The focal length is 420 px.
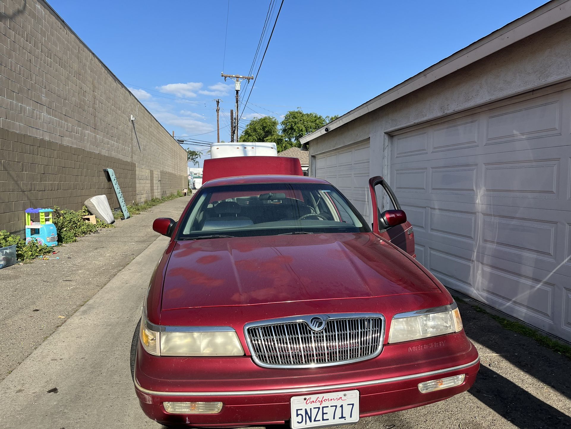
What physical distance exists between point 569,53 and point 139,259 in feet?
23.4

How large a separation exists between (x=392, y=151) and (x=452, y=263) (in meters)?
2.53

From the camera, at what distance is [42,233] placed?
27.3 ft

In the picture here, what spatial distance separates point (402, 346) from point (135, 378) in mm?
1366

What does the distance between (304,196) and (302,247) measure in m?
0.99

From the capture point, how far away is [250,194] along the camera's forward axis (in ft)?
12.2

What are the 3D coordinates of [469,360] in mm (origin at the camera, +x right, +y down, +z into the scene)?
(957, 757, 2172)

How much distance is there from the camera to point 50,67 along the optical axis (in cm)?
987

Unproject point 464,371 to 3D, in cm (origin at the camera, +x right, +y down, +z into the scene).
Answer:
(92, 81, 215)

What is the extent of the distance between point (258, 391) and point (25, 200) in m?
8.25

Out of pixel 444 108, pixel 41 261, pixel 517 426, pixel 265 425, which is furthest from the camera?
pixel 41 261

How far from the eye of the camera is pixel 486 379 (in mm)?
3146

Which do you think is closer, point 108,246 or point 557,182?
point 557,182

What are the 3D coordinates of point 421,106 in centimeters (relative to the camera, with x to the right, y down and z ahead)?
(203, -160, 621)

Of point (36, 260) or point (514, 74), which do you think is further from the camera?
point (36, 260)

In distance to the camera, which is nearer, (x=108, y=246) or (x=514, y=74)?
(x=514, y=74)

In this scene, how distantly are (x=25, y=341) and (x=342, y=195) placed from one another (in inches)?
129

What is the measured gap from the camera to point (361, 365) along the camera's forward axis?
204 centimetres

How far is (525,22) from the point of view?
3.93 meters

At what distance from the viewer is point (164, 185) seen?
98.9 ft

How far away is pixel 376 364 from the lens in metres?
2.06

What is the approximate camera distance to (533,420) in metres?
2.62

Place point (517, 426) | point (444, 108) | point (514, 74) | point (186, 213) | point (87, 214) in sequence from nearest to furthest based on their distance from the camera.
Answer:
point (517, 426), point (186, 213), point (514, 74), point (444, 108), point (87, 214)
